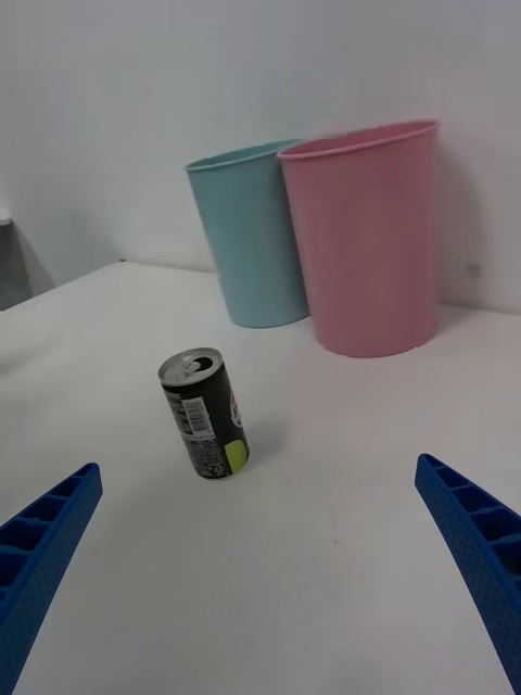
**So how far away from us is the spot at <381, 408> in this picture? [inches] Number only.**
16

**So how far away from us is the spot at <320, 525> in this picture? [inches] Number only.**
12

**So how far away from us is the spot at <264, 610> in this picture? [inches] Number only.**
10

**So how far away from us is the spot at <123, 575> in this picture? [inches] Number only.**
12

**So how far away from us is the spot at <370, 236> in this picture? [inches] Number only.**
16

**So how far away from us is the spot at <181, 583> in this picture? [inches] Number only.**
11

